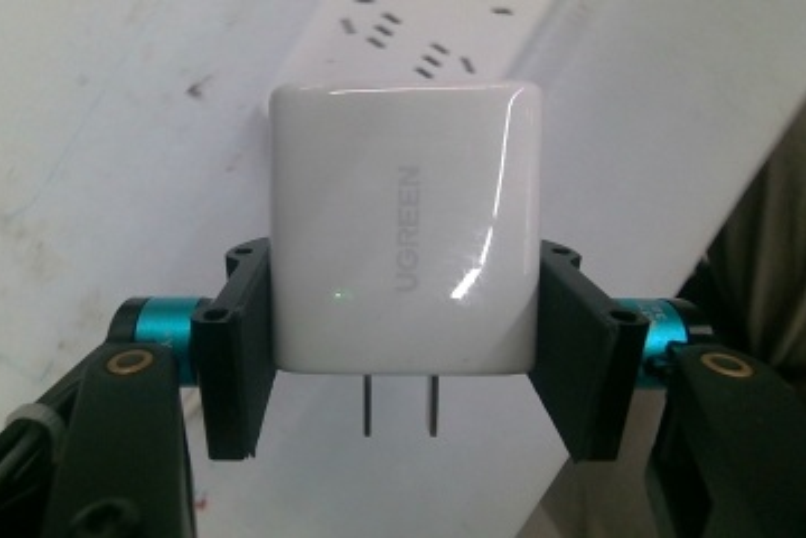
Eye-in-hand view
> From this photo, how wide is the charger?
around 1.9 in
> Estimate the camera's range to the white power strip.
around 8.4 in
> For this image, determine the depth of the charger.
around 3.5 in
